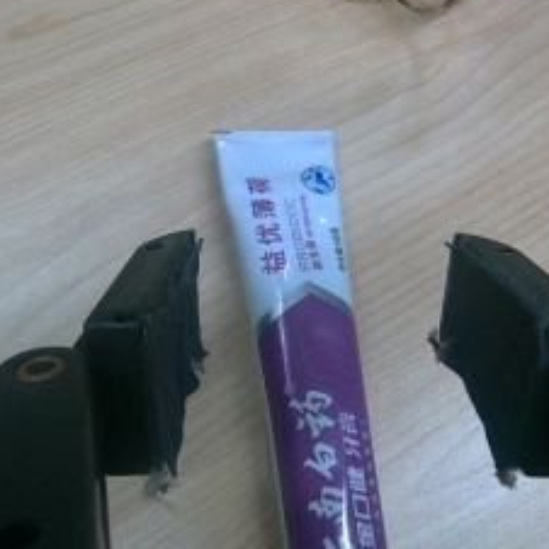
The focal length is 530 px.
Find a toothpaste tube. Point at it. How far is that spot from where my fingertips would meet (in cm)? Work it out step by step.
Where the fingertips would meet: pixel (319, 292), depth ≈ 11.4 cm
Toothpaste tube: pixel (280, 178), depth ≈ 18.7 cm
Ahead = object depth - fingertip depth = 18.7 - 11.4 = 7.3 cm
Right of the fingertips ≈ -0.7 cm
Down from the fingertips ≈ -3.6 cm
Total distance = sqrt(ahead^2 + right^2 + down^2) = sqrt(7.3^2 + (-0.7)^2 + (-3.6)^2) = 8.2 cm
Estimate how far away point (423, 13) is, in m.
0.225
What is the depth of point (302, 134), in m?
0.200
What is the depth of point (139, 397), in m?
0.075
